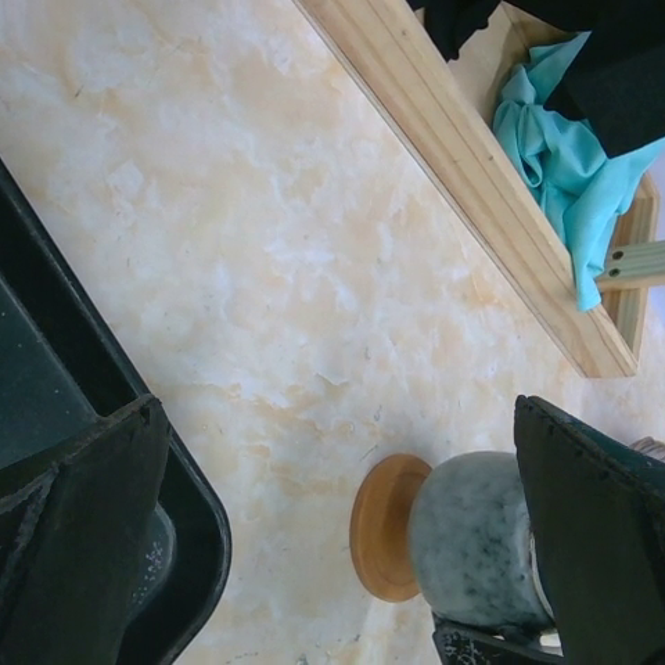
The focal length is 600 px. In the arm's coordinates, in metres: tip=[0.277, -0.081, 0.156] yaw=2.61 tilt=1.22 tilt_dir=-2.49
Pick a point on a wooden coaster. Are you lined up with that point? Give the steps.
Wooden coaster: at (388, 491)
Going straight down, the gripper lands at: (92, 423)
Offset right in the picture ≈ 0.188 m
Offset up in the picture ≈ -0.037 m
Picture right, in the arm's axes = (cos(yaw), sin(yaw)) = (cos(2.61), sin(2.61)) = (-0.862, 0.507)
Picture up, in the arm's axes = (-sin(yaw), cos(yaw)) = (-0.507, -0.862)
Move = offset right · picture right + offset up · picture up = 0.188 · (-0.862, 0.507) + (-0.037) · (-0.507, -0.862) = (-0.143, 0.127) m
Target = tip + move = (0.277, -0.081) + (-0.143, 0.127) = (0.134, 0.046) m
Distance to move = √((-0.143)² + 0.127²) = 0.191 m
Lined up (within 0.02 m)? 0.191 ≥ 0.02, so no
